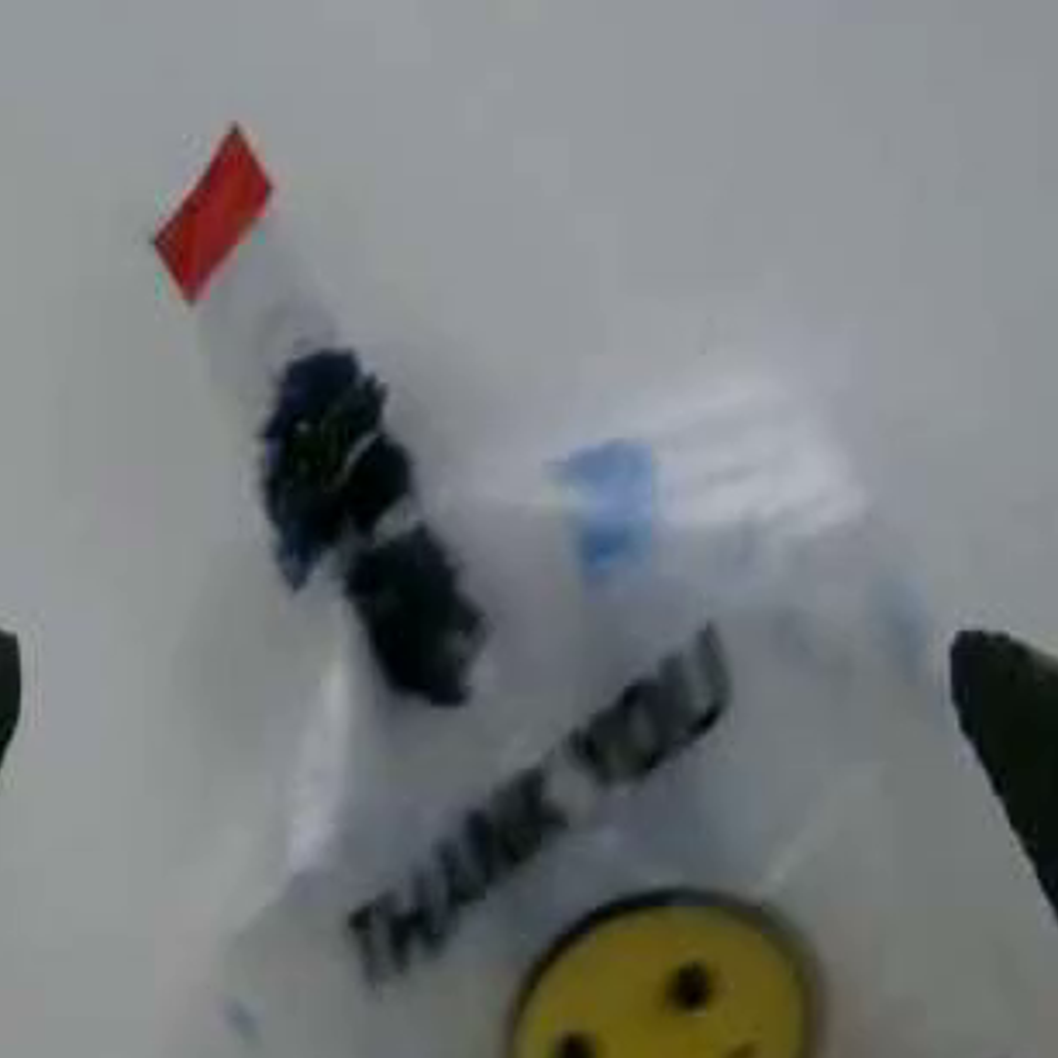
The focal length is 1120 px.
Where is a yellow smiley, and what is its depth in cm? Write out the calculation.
Pixel: (663, 1025)
Opposite edges: (508, 1049), (811, 1049)
Size in the image = 811 - 508 = 303 px
True size: about 11.0 cm
Depth = focal length * true size / size in the image = 1120 * 11.0 / 303 = 40.7 cm
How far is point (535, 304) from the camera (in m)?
0.400
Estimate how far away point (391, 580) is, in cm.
41.8
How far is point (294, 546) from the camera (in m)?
0.416
